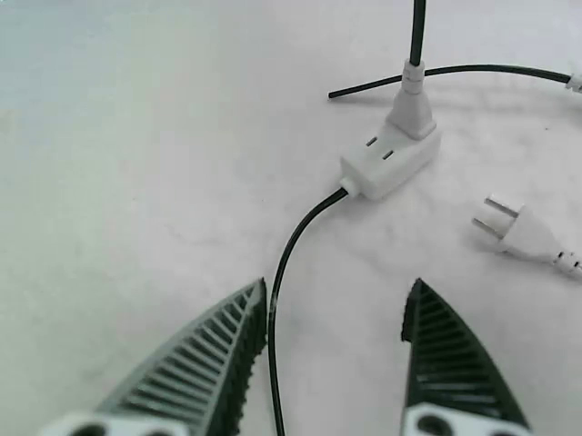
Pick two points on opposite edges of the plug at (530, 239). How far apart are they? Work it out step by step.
True size ≈ 2.0 cm
Edge pixels: (523, 258), (538, 218)
Size in pixels = √((538 - 523)² + (258 - 218)²) = 43 px
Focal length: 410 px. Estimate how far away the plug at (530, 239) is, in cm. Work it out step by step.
Depth = focal length · true size / size in pixels = 410 · 2.0 / 43 = 19.1 cm
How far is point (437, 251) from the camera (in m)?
0.196
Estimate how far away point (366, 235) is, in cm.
20.8
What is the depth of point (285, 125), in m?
0.247
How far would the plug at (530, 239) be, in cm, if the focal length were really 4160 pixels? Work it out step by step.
Depth = focal length · true size / size in pixels = 4160 · 2.0 / 43 = 193.5 cm
